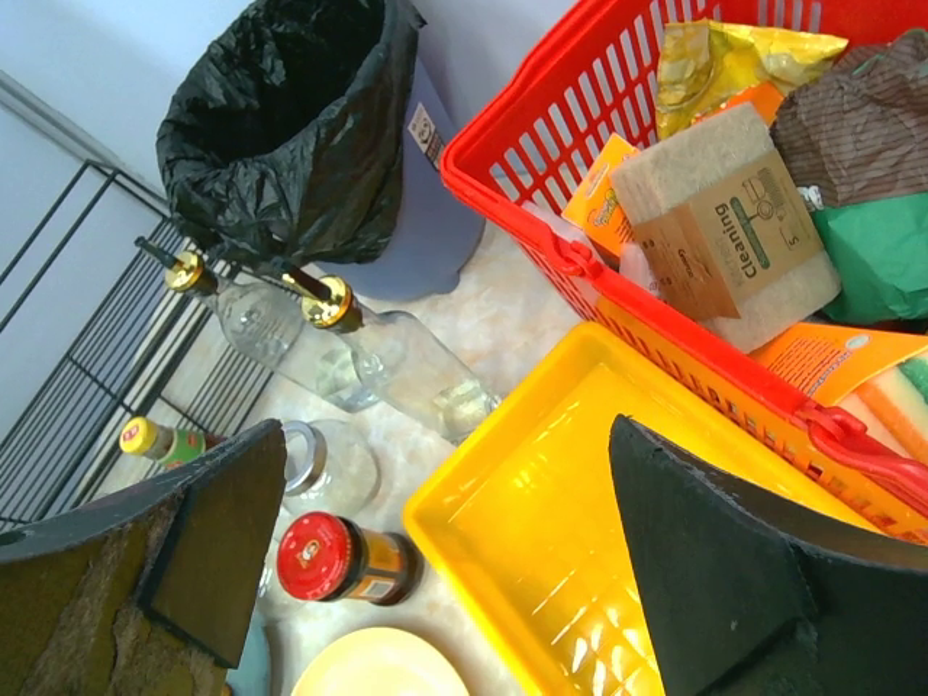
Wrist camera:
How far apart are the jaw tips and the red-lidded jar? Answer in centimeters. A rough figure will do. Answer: Around 32 centimeters
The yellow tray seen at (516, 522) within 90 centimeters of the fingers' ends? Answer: Yes
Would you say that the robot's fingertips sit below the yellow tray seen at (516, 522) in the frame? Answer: No
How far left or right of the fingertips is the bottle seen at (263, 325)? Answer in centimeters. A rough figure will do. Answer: 17 centimeters left
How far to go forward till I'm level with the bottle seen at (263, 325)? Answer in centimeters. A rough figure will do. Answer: Around 25 centimeters
